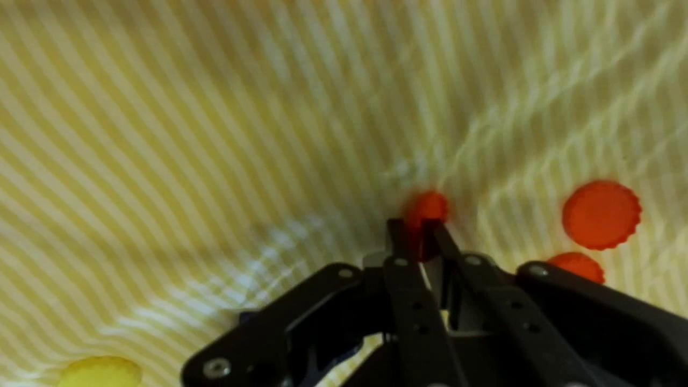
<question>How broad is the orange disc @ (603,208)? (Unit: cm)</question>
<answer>Around 3.2 cm across.</answer>
